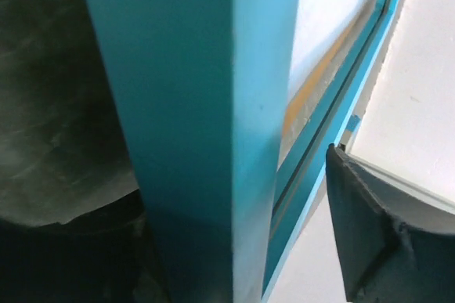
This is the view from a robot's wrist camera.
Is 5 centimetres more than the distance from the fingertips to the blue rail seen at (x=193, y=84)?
nope
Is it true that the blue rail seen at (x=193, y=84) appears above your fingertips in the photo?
yep
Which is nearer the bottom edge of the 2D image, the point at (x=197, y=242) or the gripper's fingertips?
the point at (x=197, y=242)
